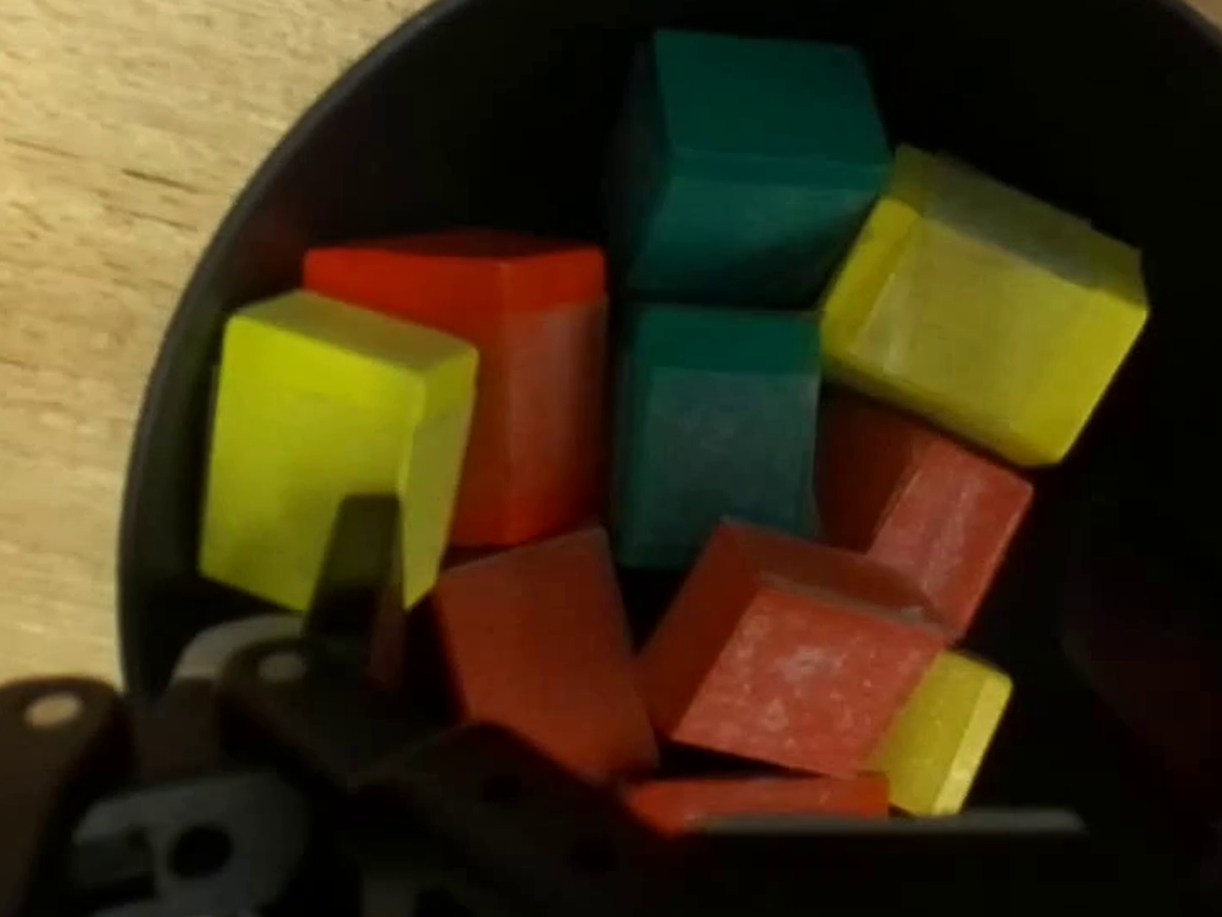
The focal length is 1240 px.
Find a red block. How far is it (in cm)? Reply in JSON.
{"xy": [796, 642], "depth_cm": 16.7}
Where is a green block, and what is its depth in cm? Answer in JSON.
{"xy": [751, 158], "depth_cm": 16.9}
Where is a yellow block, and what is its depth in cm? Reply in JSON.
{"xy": [343, 401], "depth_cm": 15.4}
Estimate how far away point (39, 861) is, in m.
0.09
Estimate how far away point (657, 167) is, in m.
0.17
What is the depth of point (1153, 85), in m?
0.17
